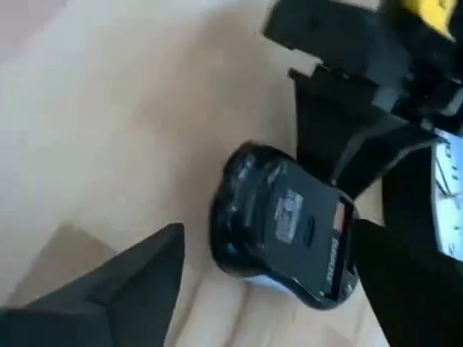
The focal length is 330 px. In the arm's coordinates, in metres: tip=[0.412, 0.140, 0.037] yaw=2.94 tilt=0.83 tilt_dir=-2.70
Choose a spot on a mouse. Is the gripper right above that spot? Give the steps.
Mouse: pixel (285, 228)
Spot straight below the gripper: (208, 234)
Error right in the image ≈ 0.029 m
Error up in the image ≈ 0.002 m
Image right, in the arm's axes = (cos(yaw), sin(yaw)) = (cos(2.94), sin(2.94)) = (-0.980, 0.200)
Image up, in the arm's axes = (-sin(yaw), cos(yaw)) = (-0.200, -0.980)
Move = error right × image right + error up × image up = 0.029 × (-0.980, 0.200) + 0.002 × (-0.200, -0.980) = (-0.029, 0.004) m
Target = tip + move = (0.412, 0.140) + (-0.029, 0.004) = (0.383, 0.144) m
Length of the move = √((-0.029)² + 0.004²) = 0.029 m
Lined up (within 0.02 m)? 0.029 ≥ 0.02, so no
